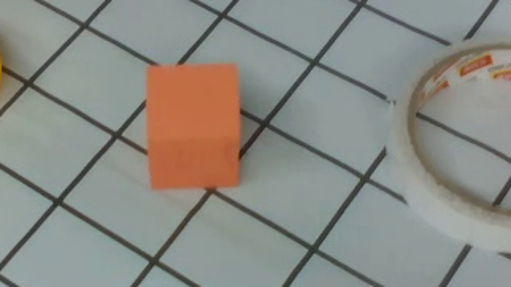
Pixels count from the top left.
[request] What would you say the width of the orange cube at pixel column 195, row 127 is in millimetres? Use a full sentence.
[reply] Edge to edge, the orange cube at pixel column 195, row 127 spans 36 mm.
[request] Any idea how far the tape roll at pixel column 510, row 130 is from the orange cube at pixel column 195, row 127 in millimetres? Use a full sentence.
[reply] The tape roll at pixel column 510, row 130 and the orange cube at pixel column 195, row 127 are 139 mm apart.
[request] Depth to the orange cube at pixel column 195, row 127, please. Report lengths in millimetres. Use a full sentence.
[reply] The estimated depth of the orange cube at pixel column 195, row 127 from the camera is 366 mm.
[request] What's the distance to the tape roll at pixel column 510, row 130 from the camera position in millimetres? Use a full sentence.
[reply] From the lens, the tape roll at pixel column 510, row 130 is about 405 mm away.
